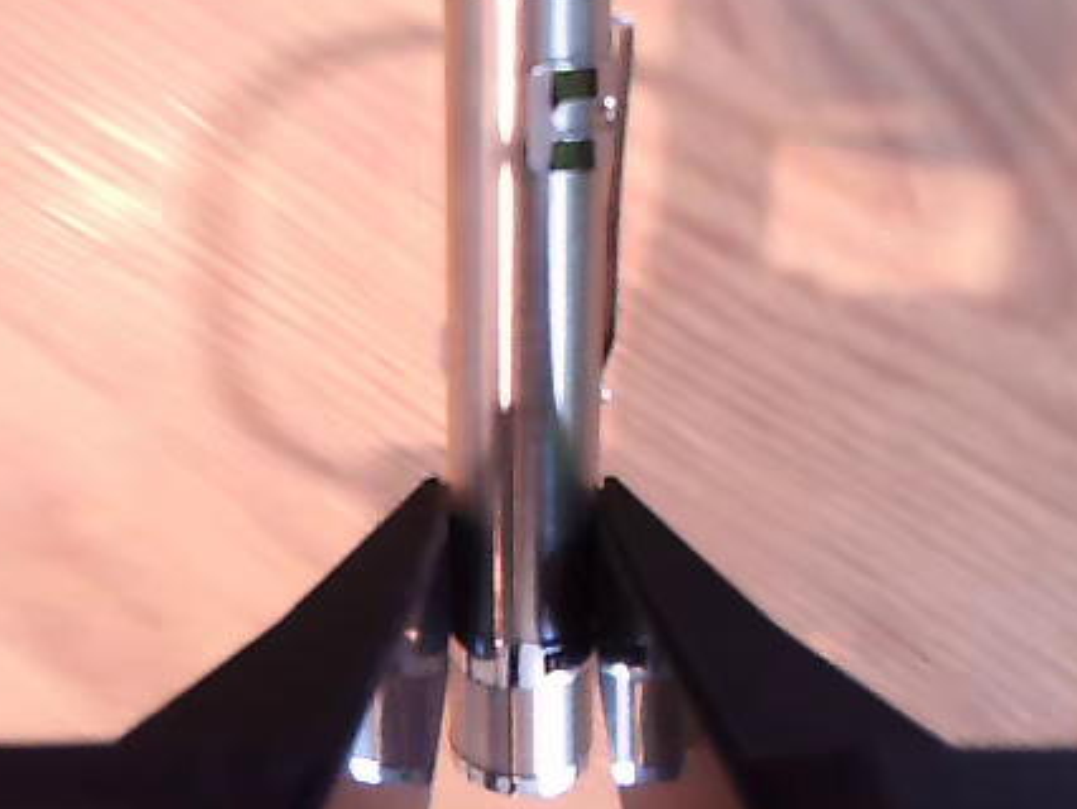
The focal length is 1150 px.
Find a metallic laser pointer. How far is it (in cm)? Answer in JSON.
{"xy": [539, 54], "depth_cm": 10.6}
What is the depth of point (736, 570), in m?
0.197
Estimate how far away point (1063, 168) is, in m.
0.187
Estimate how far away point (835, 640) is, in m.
0.198
